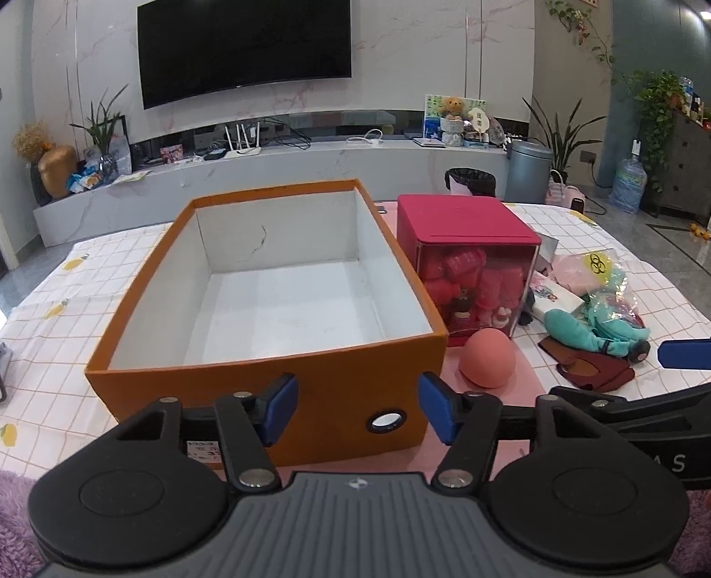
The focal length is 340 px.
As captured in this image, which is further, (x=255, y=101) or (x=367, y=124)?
(x=367, y=124)

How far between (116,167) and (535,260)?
7.365 ft

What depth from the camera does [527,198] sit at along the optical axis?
167.6cm

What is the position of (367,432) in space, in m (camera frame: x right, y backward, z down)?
(0.008, -0.213, 0.096)

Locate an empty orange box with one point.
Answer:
(184,277)

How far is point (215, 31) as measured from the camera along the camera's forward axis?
51.53 inches

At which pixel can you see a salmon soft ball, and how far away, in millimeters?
[488,357], 269 millimeters

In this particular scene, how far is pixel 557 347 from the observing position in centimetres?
31.5

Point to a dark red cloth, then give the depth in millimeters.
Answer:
(592,370), 279 millimeters

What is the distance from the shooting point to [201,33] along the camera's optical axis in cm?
129.9

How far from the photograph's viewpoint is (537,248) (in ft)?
0.909

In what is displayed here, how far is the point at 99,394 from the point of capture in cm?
15.7

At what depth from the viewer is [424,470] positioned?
0.219m

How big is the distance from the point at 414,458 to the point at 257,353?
0.604 ft

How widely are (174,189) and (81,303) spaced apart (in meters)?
1.503

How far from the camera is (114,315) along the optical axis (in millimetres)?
192

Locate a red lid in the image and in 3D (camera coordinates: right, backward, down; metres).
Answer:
(465,227), at (0.098, -0.289, -0.055)

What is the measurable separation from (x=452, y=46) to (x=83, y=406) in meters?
2.217

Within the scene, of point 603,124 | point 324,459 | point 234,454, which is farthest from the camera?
point 603,124

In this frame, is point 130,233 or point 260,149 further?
point 260,149

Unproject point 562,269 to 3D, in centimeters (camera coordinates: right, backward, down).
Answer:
(28.7, -40.5, -2.9)

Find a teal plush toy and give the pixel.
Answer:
(587, 330)
